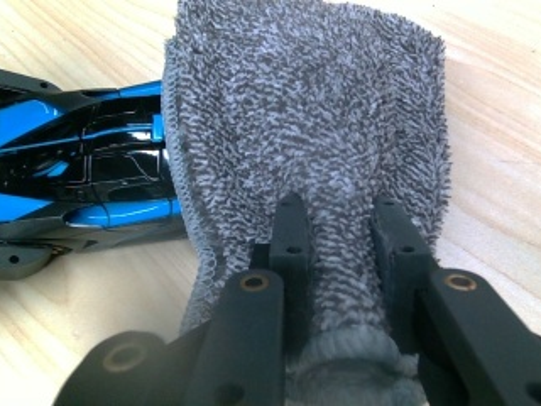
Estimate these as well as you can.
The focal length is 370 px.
[INFO] depth at the car near (71,181): 14 cm
[INFO] distance camera to the spot at (85,235): 14 cm
[INFO] the spot at (296,210) camera distance: 8 cm
